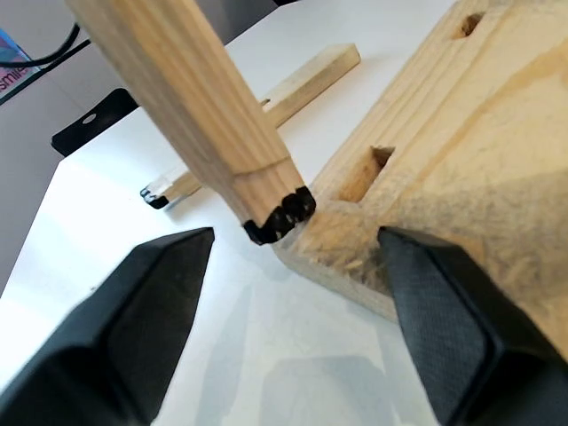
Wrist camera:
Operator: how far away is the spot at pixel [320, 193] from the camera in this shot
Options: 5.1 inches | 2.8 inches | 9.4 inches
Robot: 5.1 inches
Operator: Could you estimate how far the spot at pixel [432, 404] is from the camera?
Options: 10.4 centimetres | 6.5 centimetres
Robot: 6.5 centimetres
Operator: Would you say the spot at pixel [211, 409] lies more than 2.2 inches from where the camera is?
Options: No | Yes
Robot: Yes
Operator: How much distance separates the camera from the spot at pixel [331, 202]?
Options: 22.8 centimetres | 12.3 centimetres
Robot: 12.3 centimetres
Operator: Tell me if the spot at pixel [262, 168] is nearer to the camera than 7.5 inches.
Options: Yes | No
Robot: Yes
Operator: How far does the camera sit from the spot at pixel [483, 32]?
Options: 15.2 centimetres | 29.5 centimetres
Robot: 15.2 centimetres
